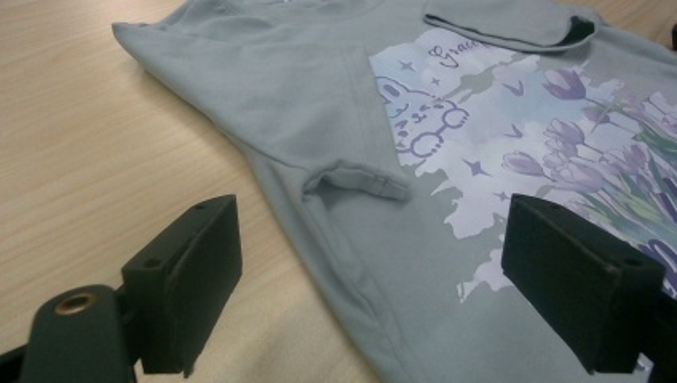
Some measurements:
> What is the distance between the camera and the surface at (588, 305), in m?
0.069 m
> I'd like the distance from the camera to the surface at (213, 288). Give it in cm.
8.2 cm
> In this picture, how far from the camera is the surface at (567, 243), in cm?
7.4 cm
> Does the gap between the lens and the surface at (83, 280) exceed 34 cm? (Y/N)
N
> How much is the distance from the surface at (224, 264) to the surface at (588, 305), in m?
0.082 m
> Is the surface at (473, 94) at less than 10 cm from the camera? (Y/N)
N
